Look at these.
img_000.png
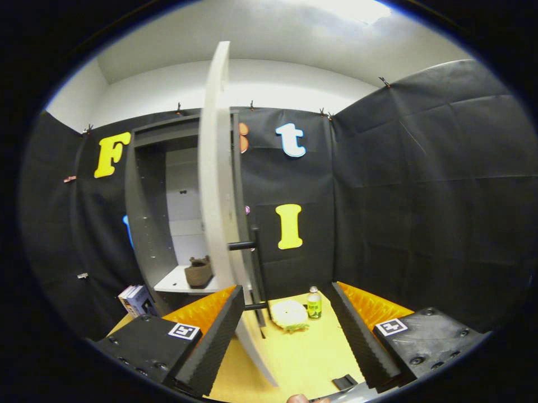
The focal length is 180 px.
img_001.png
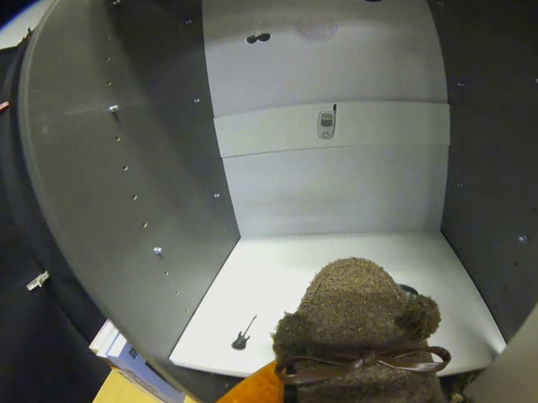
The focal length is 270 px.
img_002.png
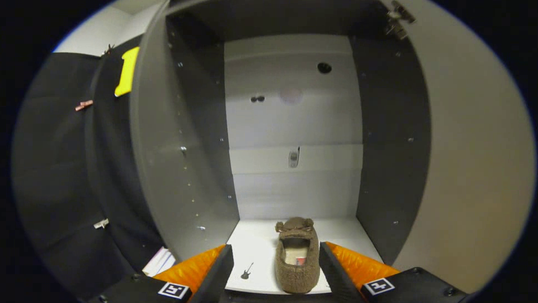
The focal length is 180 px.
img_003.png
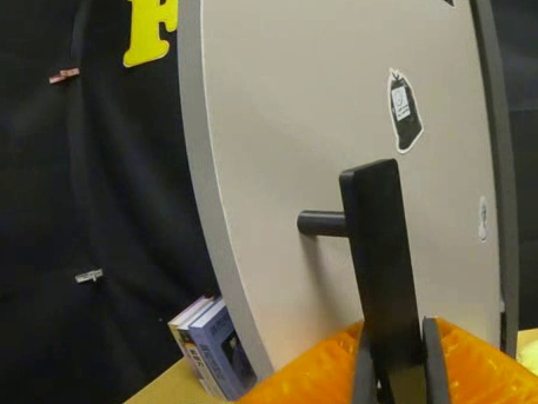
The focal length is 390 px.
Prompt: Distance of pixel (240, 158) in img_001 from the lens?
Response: 0.407 m

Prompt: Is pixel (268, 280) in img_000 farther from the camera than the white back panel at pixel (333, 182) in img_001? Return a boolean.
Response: True

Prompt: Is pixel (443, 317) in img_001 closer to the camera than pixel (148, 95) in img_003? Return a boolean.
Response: True

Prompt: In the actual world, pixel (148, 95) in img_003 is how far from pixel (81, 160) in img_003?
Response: 0.353 m

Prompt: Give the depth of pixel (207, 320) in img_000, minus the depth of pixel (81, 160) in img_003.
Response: -1.053 m

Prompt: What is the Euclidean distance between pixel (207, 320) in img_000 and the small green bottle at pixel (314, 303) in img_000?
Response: 0.686 m

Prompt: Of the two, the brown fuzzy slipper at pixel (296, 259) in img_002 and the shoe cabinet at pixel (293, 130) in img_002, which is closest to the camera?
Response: The brown fuzzy slipper

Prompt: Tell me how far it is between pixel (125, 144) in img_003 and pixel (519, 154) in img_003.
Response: 1.072 m

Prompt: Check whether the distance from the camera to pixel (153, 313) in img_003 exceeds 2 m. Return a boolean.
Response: False

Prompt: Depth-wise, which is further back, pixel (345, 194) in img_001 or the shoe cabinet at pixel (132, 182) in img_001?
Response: Pixel (345, 194) in img_001

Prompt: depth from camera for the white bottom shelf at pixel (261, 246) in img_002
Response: 0.339 m

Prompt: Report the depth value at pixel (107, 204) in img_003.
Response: 1.160 m

